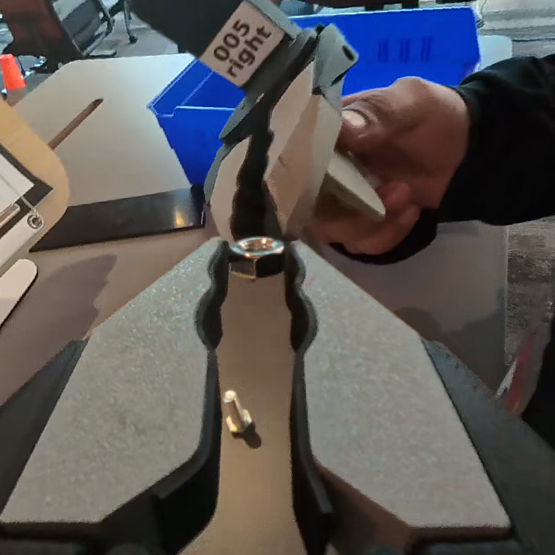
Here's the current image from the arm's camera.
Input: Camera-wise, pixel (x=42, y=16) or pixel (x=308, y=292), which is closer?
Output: pixel (x=308, y=292)
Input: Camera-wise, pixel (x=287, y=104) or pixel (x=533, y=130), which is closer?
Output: pixel (x=287, y=104)
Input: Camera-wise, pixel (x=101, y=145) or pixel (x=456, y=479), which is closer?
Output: pixel (x=456, y=479)
